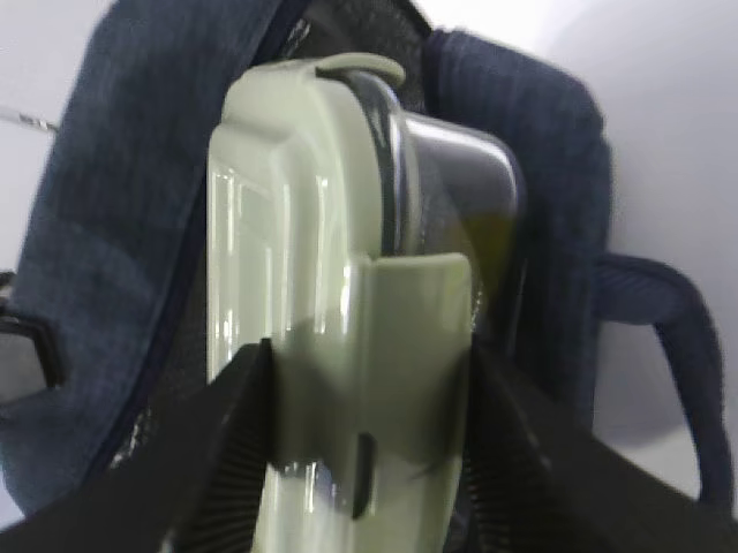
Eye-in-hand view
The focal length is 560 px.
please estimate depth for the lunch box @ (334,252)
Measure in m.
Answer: 0.098 m.
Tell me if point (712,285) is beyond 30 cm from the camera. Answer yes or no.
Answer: No.
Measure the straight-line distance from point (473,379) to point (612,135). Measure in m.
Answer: 0.225 m.
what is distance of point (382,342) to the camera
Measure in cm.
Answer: 9.7 cm.
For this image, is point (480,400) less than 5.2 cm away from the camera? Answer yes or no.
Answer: No.
